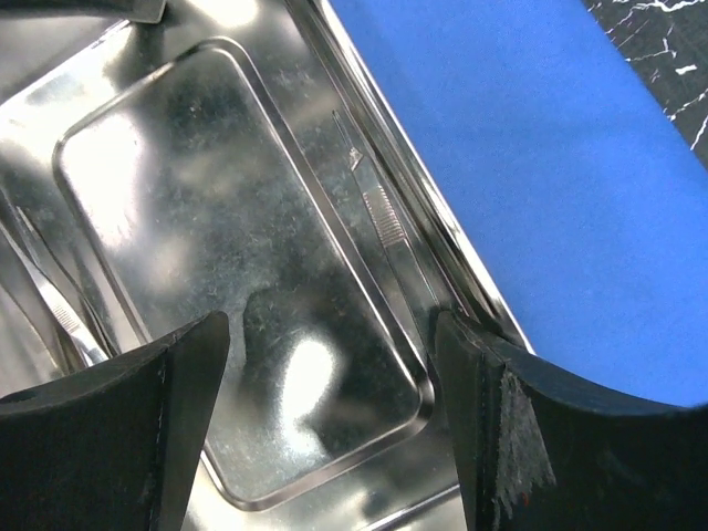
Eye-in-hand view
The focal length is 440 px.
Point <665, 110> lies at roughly 0.191 m from the camera.
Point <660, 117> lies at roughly 0.188 m from the camera.
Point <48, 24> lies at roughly 0.178 m from the camera.
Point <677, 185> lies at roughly 0.186 m from the camera.
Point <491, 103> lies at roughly 0.188 m from the camera.
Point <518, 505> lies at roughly 0.081 m from the camera.
